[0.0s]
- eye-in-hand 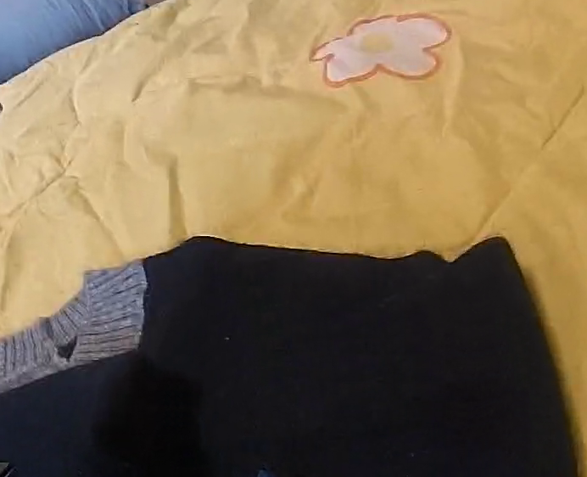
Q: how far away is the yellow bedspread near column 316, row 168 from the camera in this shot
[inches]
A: 9.5 inches.
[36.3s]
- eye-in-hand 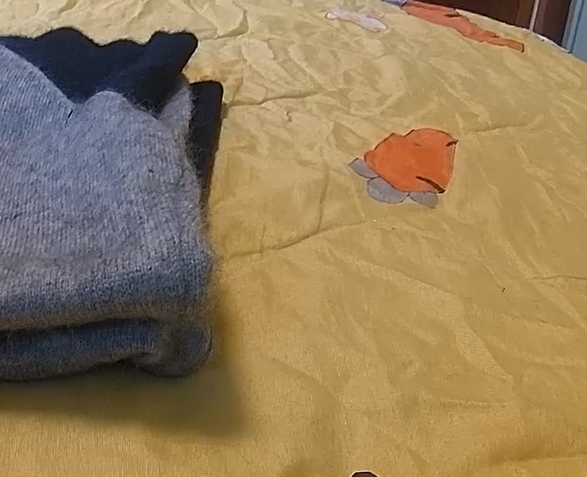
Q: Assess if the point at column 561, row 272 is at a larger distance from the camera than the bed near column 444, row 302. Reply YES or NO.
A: YES.
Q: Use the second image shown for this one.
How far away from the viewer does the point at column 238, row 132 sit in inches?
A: 12.6 inches.
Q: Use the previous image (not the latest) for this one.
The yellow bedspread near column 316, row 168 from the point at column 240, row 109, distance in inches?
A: 2.5 inches.
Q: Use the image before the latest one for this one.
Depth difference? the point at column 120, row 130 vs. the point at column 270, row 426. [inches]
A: 5.8 inches.
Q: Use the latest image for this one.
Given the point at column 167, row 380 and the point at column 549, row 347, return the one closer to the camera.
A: The point at column 167, row 380.
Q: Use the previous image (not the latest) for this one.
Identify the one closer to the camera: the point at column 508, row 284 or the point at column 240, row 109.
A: The point at column 508, row 284.
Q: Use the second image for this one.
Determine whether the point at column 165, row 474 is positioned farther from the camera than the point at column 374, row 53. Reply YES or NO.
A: NO.
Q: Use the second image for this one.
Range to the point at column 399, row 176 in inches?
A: 12.0 inches.
